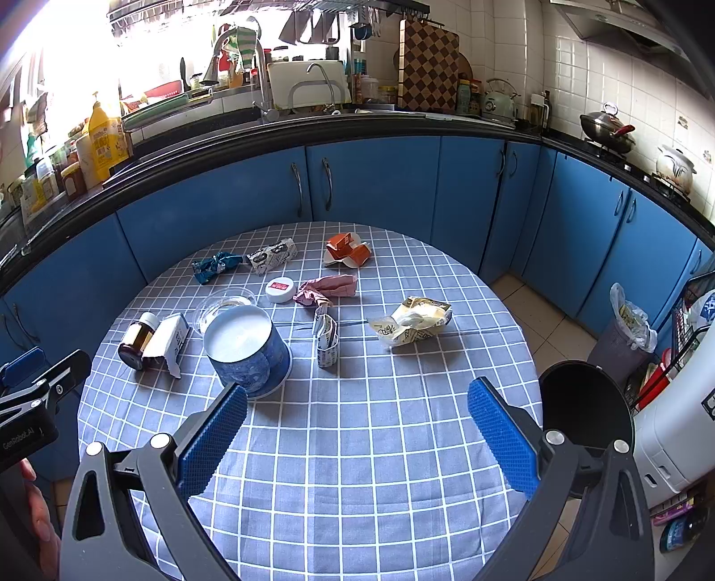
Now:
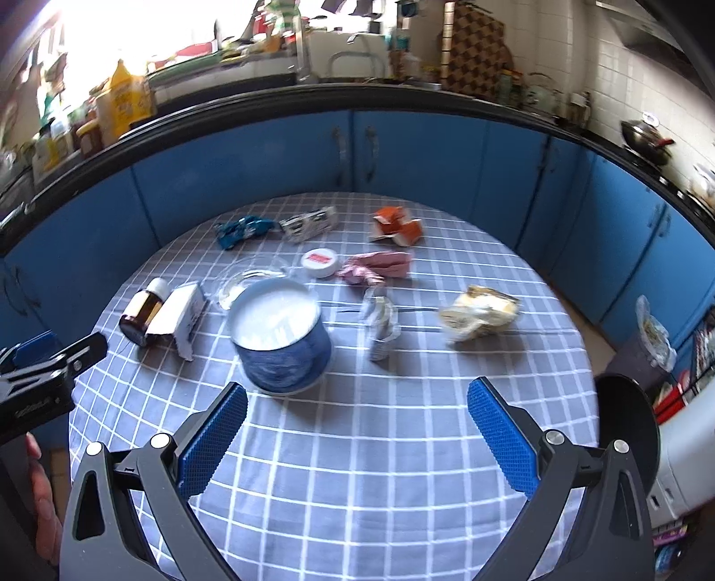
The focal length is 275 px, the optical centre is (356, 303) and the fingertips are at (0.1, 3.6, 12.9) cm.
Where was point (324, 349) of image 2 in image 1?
[281, 360]
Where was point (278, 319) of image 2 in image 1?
[243, 339]
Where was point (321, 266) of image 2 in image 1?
[281, 292]
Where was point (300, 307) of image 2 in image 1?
[260, 327]
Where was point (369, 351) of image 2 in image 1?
[317, 359]
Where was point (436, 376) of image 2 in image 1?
[376, 376]
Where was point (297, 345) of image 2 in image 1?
[256, 357]
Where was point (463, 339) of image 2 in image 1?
[398, 344]
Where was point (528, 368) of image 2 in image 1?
[467, 364]
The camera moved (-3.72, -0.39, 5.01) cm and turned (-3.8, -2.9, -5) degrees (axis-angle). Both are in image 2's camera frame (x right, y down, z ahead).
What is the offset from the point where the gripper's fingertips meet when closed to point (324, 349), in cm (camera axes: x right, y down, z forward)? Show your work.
Same point in image 1: (281, 360)
Lens distortion: too large to triangulate
Depth by eye ≈ 20.8 cm
Right of the camera = (x − centre x) × depth ÷ focal length = (324 − 356) × 20.8 ÷ 275 = -2.4 cm
Down from the camera = (y − centre y) × depth ÷ focal length = (349 − 303) × 20.8 ÷ 275 = 3.5 cm
Offset = (right, down, depth) − fingertips = (-2.4, 3.5, 20.8) − (0.1, 3.6, 12.9) = (-2.5, -0.1, 7.9) cm
If I closed now, would that point be between the fingertips? no
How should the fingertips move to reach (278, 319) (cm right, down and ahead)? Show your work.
Same point in image 1: (243, 339)
Lens distortion: too large to triangulate
Depth by eye ≈ 19.1 cm
Right of the camera ≈ -5.6 cm
Down from the camera ≈ 1.2 cm
Offset = (right, down, depth) − fingertips = (-5.6, 1.2, 19.1) − (0.1, 3.6, 12.9) = (-5.7, -2.4, 6.2) cm
If I closed now, would that point be between the fingertips? no
